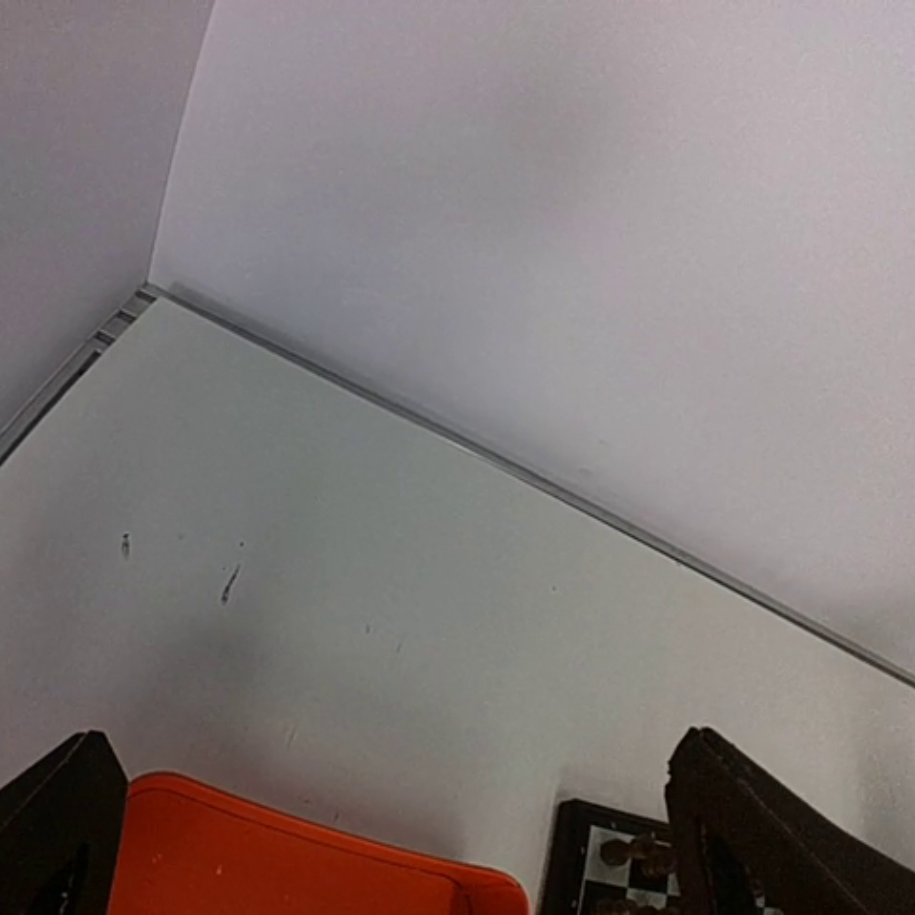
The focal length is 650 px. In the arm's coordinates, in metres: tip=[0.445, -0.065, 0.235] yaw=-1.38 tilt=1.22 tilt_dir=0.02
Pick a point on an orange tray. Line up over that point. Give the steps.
Orange tray: at (203, 849)
Spot straight below the gripper: (189, 867)
Offset right in the image ≈ 0.005 m
Offset up in the image ≈ 0.010 m
Image right, in the arm's axes = (cos(yaw), sin(yaw)) = (cos(-1.38), sin(-1.38)) = (0.190, -0.982)
Image up, in the arm's axes = (-sin(yaw), cos(yaw)) = (0.982, 0.190)
Move = offset right · image right + offset up · image up = 0.005 · (0.190, -0.982) + 0.010 · (0.982, 0.190) = (0.011, -0.003) m
New position = tip + move = (0.445, -0.065) + (0.011, -0.003) = (0.456, -0.068) m
Distance to move = √(0.011² + (-0.003)²) = 0.011 m
Lined up to begin with (within 0.02 m)? 0.011 < 0.02, so yes
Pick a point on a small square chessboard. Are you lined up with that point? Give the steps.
Small square chessboard: at (584, 885)
Spot straight below the gripper: (189, 867)
Offset right in the image ≈ 0.208 m
Offset up in the image ≈ -0.004 m
Image right, in the arm's axes = (cos(yaw), sin(yaw)) = (cos(-1.38), sin(-1.38)) = (0.190, -0.982)
Image up, in the arm's axes = (-sin(yaw), cos(yaw)) = (0.982, 0.190)
Move = offset right · image right + offset up · image up = 0.208 · (0.190, -0.982) + (-0.004) · (0.982, 0.190) = (0.036, -0.205) m
New position = tip + move = (0.445, -0.065) + (0.036, -0.205) = (0.481, -0.270) m
Distance to move = √(0.036² + (-0.205)²) = 0.208 m
Lined up (within 0.02 m)? 0.208 ≥ 0.02, so no
